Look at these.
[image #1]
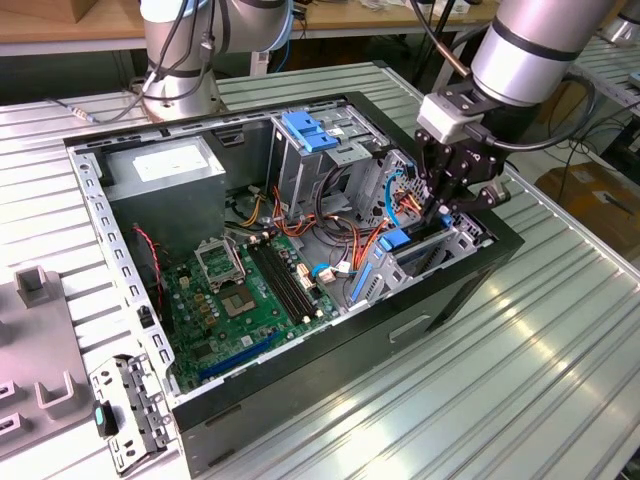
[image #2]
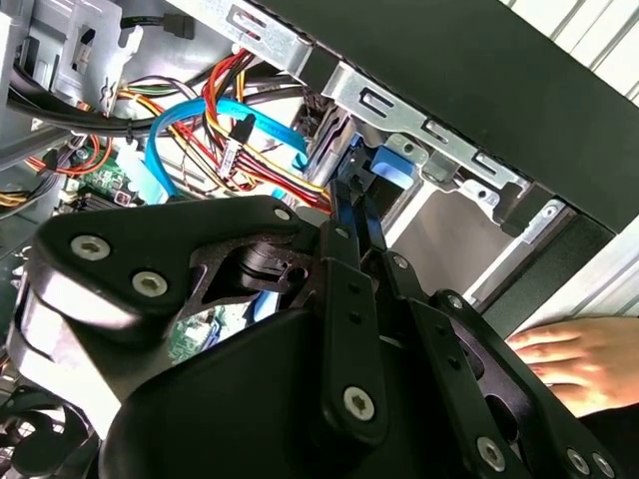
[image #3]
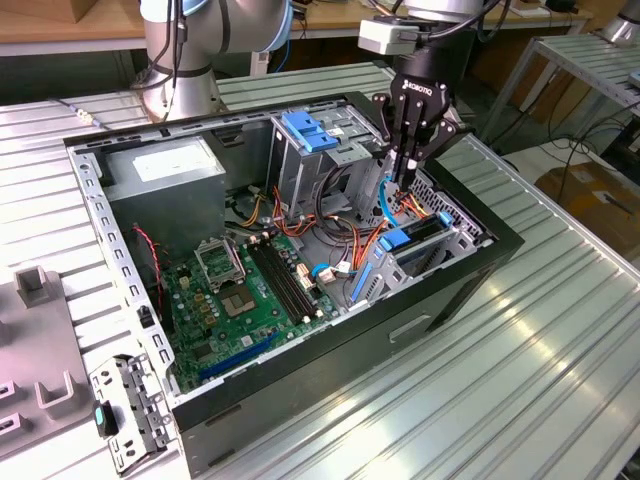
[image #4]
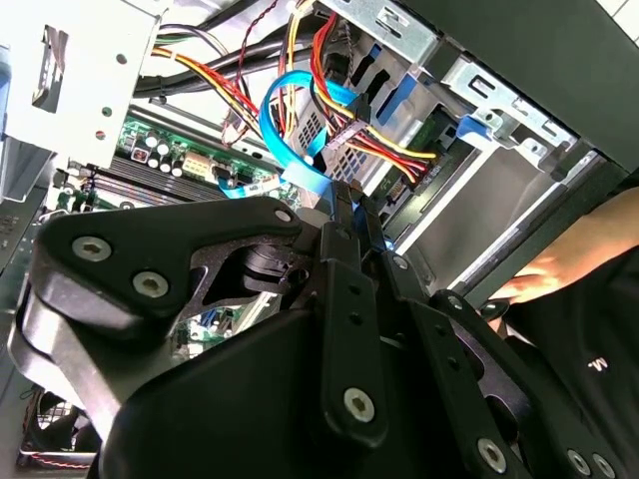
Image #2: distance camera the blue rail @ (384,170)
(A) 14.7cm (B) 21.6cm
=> A
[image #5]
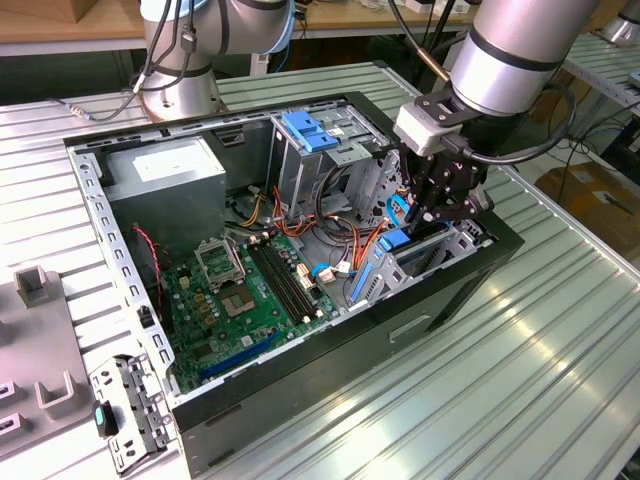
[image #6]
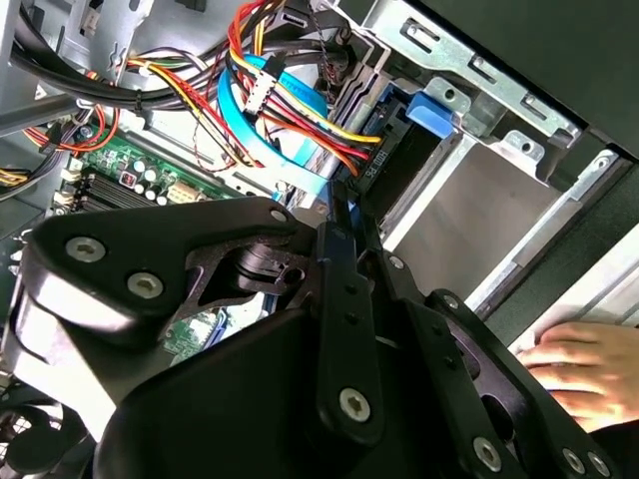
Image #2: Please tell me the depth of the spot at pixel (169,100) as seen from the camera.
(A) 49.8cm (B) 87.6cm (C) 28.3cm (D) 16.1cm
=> C
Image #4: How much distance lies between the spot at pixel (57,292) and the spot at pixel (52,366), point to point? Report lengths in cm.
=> 2.0cm
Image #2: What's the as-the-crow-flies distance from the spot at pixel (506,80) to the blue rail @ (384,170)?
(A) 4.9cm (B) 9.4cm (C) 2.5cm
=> A
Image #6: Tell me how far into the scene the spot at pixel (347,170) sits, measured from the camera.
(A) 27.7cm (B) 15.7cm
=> B
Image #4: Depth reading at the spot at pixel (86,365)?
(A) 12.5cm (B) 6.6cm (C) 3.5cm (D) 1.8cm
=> B
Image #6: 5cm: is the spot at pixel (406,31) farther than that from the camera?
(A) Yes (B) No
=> A
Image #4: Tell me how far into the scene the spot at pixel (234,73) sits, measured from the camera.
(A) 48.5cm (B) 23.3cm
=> B
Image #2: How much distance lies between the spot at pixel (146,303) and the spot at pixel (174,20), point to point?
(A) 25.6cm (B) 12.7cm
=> A
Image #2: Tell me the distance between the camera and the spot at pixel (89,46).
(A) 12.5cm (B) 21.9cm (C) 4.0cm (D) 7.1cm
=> B
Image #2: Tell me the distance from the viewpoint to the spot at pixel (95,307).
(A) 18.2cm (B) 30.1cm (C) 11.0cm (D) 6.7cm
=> D
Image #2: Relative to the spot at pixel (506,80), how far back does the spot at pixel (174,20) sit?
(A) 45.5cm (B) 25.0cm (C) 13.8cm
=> C
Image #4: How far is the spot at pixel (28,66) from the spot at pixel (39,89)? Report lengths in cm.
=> 0.7cm
